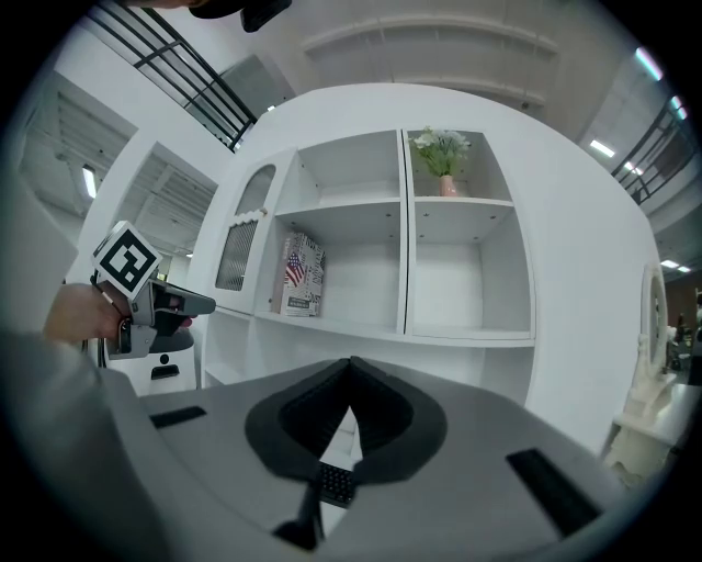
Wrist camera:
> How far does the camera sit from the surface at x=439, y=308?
about 50.2 cm
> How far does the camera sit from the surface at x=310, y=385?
about 7.0 cm
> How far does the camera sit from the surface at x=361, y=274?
about 60.2 cm
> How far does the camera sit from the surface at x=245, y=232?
about 50.3 cm
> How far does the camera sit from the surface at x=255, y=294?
about 42.3 cm
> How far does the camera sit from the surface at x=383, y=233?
about 53.4 cm
